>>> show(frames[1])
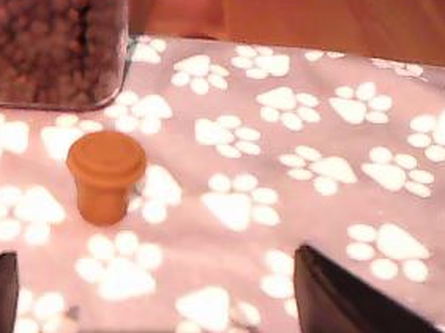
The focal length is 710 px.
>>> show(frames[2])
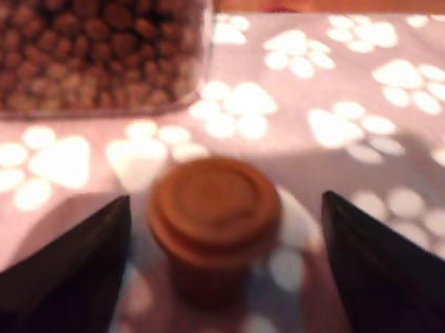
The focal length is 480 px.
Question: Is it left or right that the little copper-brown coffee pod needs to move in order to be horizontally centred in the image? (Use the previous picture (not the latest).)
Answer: Right

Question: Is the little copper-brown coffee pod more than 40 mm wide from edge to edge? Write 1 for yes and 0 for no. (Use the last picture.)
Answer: 0

